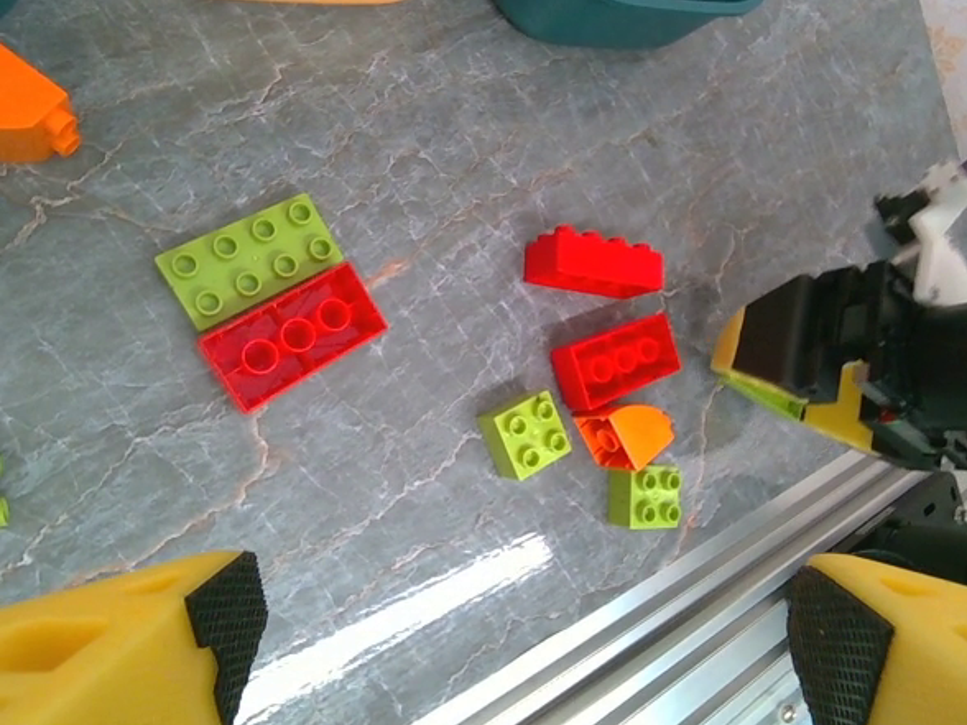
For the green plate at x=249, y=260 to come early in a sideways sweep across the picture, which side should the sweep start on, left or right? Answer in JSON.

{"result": "left"}

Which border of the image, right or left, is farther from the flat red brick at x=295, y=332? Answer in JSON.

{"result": "right"}

